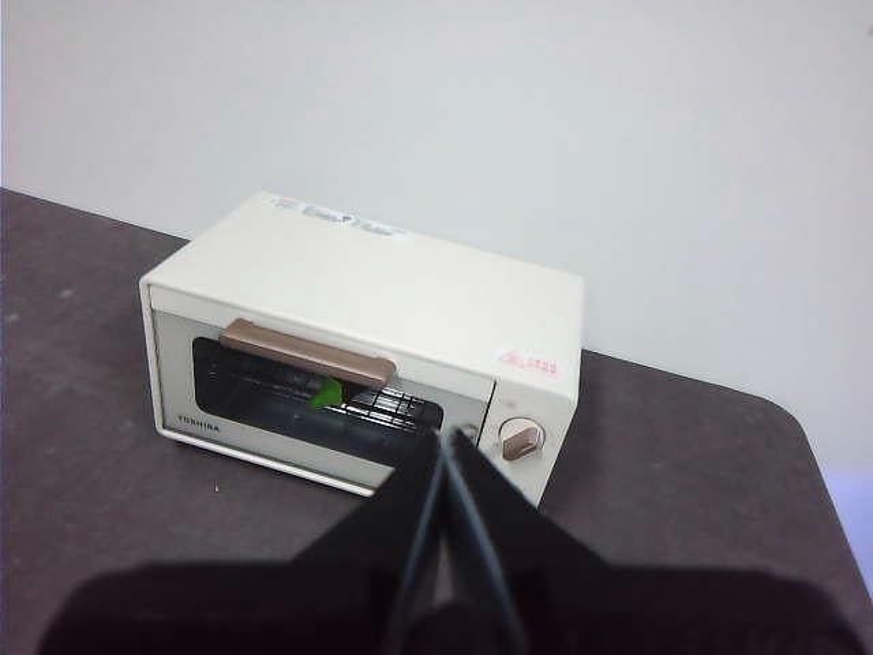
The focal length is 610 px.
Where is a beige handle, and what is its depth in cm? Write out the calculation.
Position in the image: (371, 371)
Edges: (224, 330), (389, 376)
Span in the image = sqrt((389 - 224)^2 + (376 - 330)^2) = 171 px
Actual span ≈ 13.0 cm
Depth = focal length * actual span / span in the image = 610 * 13.0 / 171 = 46.4 cm
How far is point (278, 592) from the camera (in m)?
0.054
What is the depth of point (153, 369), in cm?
53.5
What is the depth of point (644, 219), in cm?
76.5
